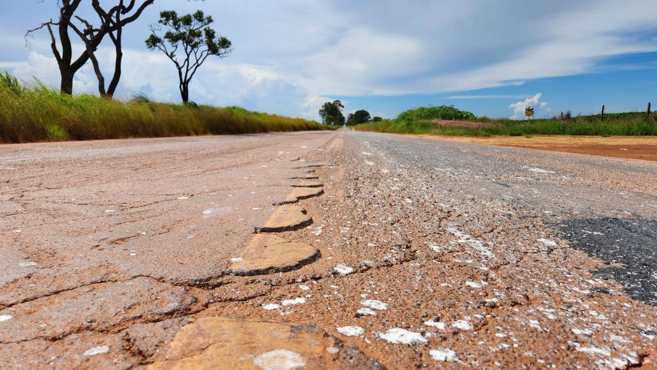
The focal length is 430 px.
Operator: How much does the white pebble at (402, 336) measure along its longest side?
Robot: 4.8 centimetres
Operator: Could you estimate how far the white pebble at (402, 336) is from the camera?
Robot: 41.9 centimetres
